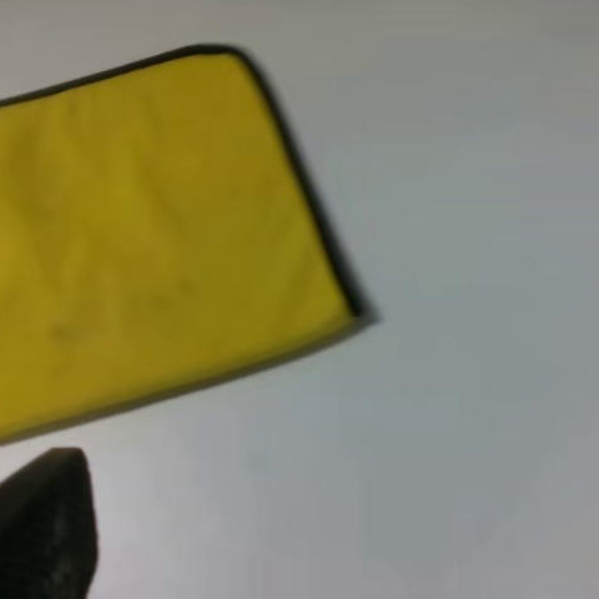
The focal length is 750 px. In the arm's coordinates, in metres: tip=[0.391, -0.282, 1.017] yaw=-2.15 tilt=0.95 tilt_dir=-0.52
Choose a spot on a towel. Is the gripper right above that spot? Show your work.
Towel: pixel (139, 238)
Going straight down, the gripper lands: below the picture
Error right in the picture ≈ -0.174 m
Error up in the picture ≈ 0.268 m
Picture right, in the arm's axes = (cos(yaw), sin(yaw)) = (cos(-2.15), sin(-2.15)) = (-0.547, -0.837)
Picture up, in the arm's axes = (-sin(yaw), cos(yaw)) = (0.837, -0.547)
Move = error right × picture right + error up × picture up = -0.174 × (-0.547, -0.837) + 0.268 × (0.837, -0.547) = (0.319, -0.001) m
Goal = tip + move = (0.391, -0.282) + (0.319, -0.001) = (0.710, -0.283) m
Length of the move = √(0.319² + (-0.001)²) = 0.319 m
Lined up (within 0.02 m)? 0.319 ≥ 0.02, so no
